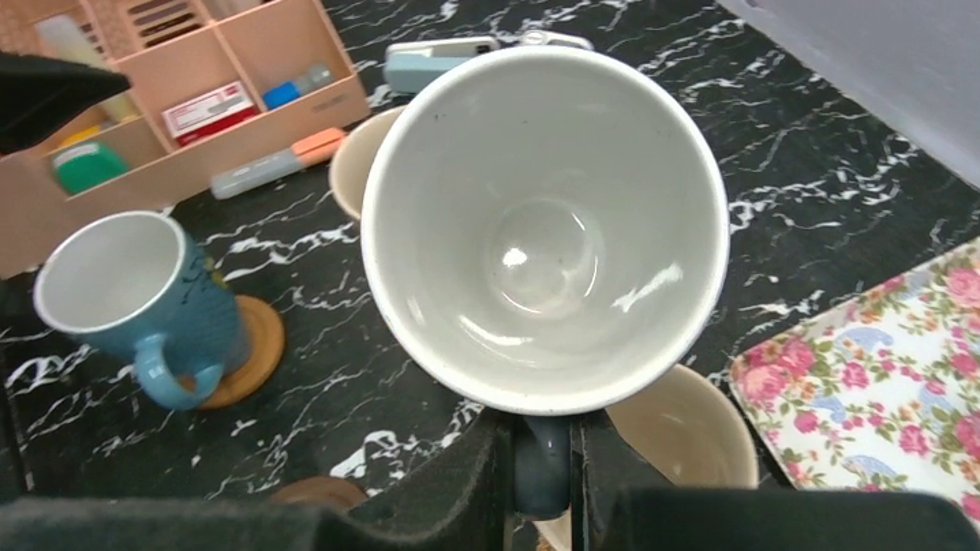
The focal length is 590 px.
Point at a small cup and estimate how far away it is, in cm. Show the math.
Position in the image: (130, 293)
Endpoints: (113, 356), (194, 243)
Apparent span = sqrt((194 - 113)**2 + (356 - 243)**2) = 139 px
True span ~ 7.8 cm
Depth = focal length * true span / apparent span = 590 * 7.8 / 139 = 33.1 cm
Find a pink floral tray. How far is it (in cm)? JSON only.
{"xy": [874, 392], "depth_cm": 39.2}
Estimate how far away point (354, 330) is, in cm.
43.4
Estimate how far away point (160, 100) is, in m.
0.489
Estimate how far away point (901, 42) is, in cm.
49.5
